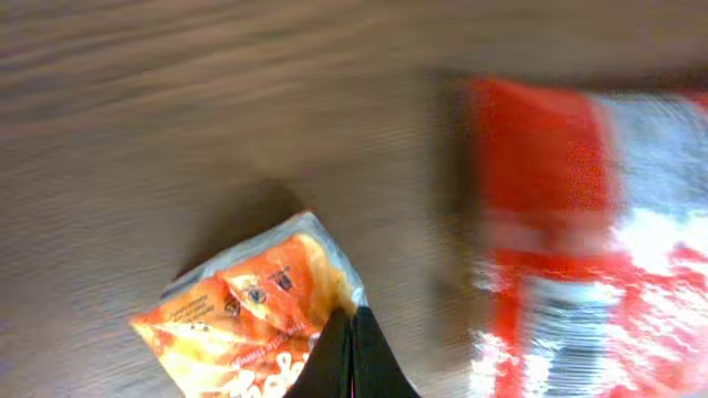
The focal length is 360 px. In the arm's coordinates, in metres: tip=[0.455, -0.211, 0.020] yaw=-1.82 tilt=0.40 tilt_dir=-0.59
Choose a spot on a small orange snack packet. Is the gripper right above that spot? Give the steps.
Small orange snack packet: at (250, 315)
Spot straight below the gripper: (340, 291)
Error right in the picture ≈ -0.027 m
Error up in the picture ≈ 0.001 m
Picture right, in the arm's axes = (cos(yaw), sin(yaw)) = (cos(-1.82), sin(-1.82)) = (-0.247, -0.969)
Picture up, in the arm's axes = (-sin(yaw), cos(yaw)) = (0.969, -0.247)
Move = error right · picture right + error up · picture up = -0.027 · (-0.247, -0.969) + 0.001 · (0.969, -0.247) = (0.008, 0.026) m
New position = tip + move = (0.455, -0.211) + (0.008, 0.026) = (0.463, -0.185) m
Length of the move = √(0.008² + 0.026²) = 0.027 m
Lined up (within 0.02 m)? 0.027 ≥ 0.02, so no
